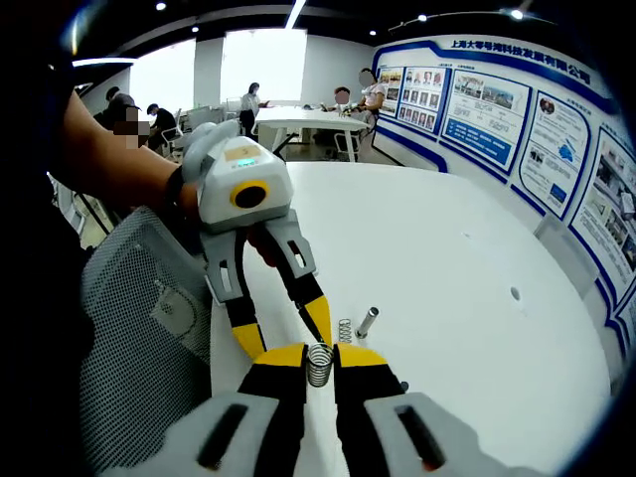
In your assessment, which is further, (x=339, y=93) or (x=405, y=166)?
(x=405, y=166)

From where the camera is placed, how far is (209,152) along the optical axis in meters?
0.125

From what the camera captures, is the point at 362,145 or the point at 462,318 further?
the point at 362,145

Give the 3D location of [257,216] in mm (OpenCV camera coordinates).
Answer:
(-53, -24, 166)

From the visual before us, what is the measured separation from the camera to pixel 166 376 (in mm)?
145

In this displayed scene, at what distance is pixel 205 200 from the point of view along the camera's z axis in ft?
0.416

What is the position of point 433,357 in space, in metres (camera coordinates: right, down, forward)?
(0.154, 0.155, 0.229)

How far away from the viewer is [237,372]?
0.647 ft

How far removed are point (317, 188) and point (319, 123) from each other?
1699mm

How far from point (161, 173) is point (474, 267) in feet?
1.920

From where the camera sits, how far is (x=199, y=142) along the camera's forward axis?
0.119 meters

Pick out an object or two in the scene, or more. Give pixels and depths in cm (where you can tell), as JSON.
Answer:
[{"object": "mesh chair", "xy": [130, 299]}, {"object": "pin", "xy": [367, 322], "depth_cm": 22.8}]

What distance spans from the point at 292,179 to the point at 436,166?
277.4cm

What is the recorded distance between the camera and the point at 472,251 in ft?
1.388

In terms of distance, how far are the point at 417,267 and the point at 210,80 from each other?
4826mm

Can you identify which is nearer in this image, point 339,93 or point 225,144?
point 225,144

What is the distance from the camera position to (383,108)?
349.8 cm

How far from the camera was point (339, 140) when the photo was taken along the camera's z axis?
7.318 feet
